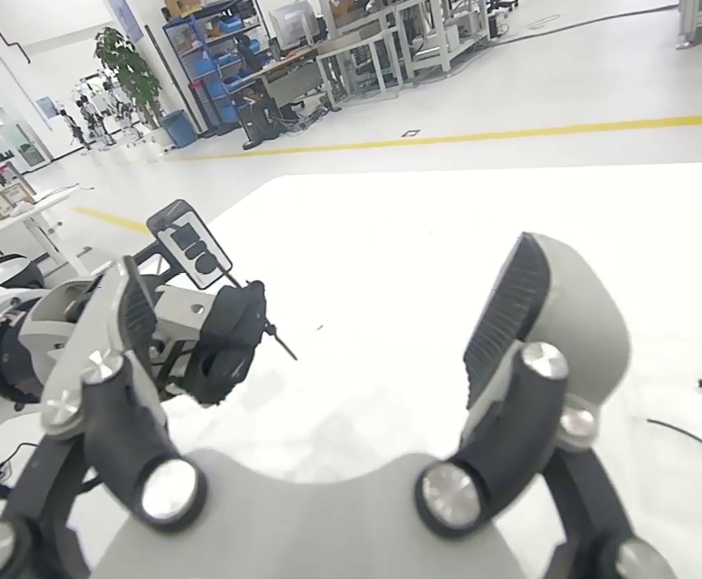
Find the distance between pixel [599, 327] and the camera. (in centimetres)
8.5 centimetres

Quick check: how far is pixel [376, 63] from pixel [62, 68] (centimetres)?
516.4 centimetres

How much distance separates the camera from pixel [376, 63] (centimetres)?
353.6 centimetres

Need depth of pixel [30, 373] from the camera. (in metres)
0.193 metres

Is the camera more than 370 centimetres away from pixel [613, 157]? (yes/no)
No

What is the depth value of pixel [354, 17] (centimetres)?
359.4 centimetres

